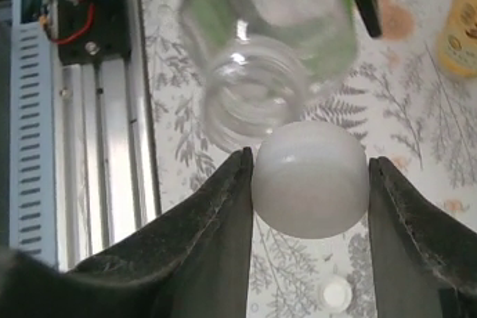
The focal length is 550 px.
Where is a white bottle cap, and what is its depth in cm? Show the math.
Location: (311, 169)
Edges: (310, 122), (310, 238)
Apparent size = 238 - 122 = 116 px
True size ≈ 3.1 cm
Depth = focal length · true size / apparent size = 550 · 3.1 / 116 = 14.7 cm
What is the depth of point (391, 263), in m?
0.101
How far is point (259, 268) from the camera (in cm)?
46.9
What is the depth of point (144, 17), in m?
0.571
